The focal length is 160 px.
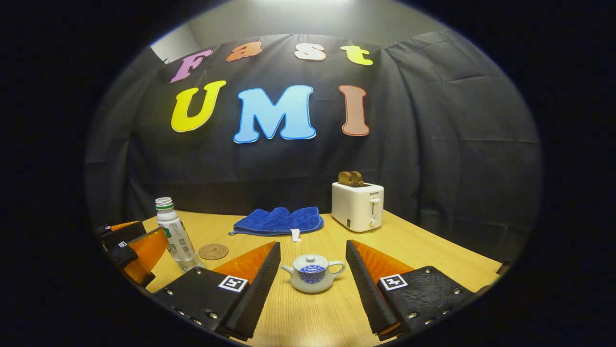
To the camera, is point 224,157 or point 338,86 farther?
point 338,86

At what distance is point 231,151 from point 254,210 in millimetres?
343

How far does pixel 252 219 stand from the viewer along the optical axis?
1.849ft

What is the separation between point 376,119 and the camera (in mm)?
785

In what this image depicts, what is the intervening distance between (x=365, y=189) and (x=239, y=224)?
462 mm

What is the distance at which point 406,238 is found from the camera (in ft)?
1.22

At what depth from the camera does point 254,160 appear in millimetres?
684

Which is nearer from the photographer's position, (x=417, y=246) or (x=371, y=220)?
(x=417, y=246)

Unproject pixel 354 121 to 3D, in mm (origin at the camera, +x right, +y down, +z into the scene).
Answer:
(249, -344, 760)

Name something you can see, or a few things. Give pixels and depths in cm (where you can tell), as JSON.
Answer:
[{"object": "bottle", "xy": [175, 233]}, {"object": "small white teapot", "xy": [313, 273], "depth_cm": 20.1}, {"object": "white toaster", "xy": [357, 205], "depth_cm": 47.7}, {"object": "table", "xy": [433, 255]}, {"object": "round brown coaster", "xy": [213, 251], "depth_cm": 32.8}, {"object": "crumpled blue cloth", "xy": [279, 220], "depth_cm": 52.8}]

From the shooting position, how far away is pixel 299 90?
70.7 centimetres

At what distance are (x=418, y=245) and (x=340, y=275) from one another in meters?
0.25

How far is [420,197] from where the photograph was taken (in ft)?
2.00

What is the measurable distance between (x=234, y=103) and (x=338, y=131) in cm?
57.9

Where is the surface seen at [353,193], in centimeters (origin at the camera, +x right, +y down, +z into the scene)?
(14.8, 6.0, 49.0)

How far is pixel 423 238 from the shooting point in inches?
13.36

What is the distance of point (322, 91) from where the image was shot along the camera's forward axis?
73.1 cm
